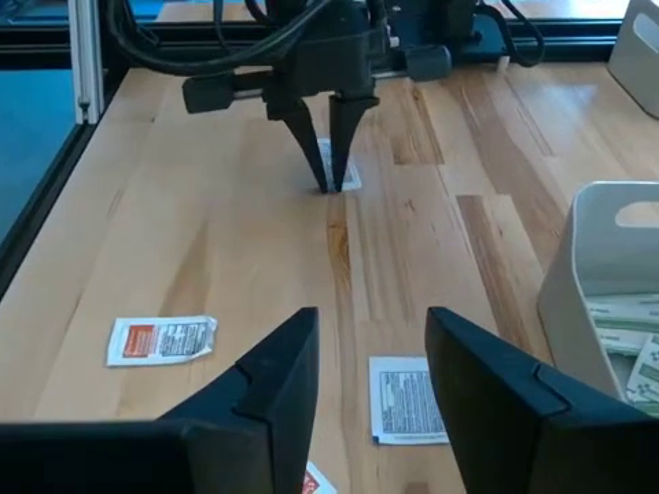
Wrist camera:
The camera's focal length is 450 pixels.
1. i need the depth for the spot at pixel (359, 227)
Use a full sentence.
The z-distance from the camera to the spot at pixel (359, 227) is 33.2 centimetres.
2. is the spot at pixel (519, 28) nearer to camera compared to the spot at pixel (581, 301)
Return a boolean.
False
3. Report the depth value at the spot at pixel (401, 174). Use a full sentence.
The camera sees the spot at pixel (401, 174) at a depth of 37.2 centimetres.
